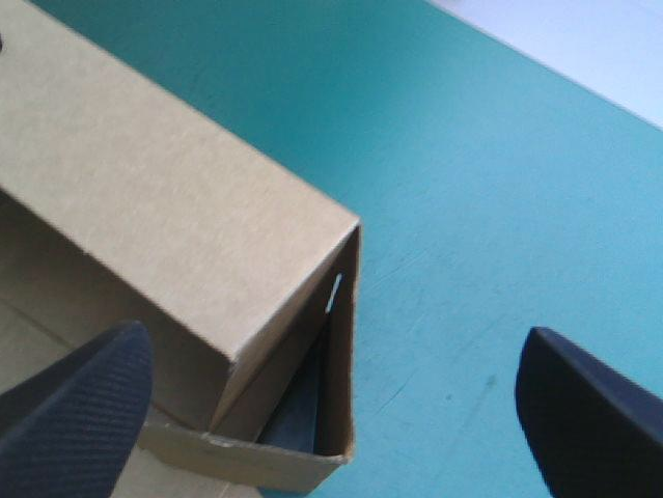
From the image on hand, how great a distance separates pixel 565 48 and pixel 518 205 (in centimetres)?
23.7

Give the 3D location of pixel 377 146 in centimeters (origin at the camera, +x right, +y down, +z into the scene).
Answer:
(4.4, -9.9, 49.4)

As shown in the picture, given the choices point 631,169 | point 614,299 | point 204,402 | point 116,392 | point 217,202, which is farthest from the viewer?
point 631,169

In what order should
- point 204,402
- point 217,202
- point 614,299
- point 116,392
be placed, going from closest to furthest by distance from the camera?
point 116,392, point 217,202, point 204,402, point 614,299

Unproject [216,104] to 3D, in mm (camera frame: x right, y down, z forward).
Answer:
(-111, -140, 490)

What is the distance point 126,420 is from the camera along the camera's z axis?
0.362 feet

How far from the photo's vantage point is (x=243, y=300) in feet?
0.759

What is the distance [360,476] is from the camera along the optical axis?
36.9 cm

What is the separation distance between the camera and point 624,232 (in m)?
0.490

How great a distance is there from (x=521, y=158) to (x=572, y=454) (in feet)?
1.492

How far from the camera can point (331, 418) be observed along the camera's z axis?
31.9 centimetres

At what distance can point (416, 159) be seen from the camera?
0.494 meters

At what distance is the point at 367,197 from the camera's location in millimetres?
468

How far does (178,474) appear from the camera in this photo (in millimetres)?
353

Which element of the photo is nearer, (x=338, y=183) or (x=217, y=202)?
(x=217, y=202)

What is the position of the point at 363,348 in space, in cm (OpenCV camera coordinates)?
(2.5, 7.8, 40.9)

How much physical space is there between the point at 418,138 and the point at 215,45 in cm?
23.1

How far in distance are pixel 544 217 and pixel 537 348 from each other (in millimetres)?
406

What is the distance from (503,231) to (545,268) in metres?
0.047

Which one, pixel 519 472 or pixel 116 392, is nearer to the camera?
pixel 116 392

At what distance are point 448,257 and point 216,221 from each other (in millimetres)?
261

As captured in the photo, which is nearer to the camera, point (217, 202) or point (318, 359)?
point (217, 202)

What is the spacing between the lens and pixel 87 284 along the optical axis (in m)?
0.400
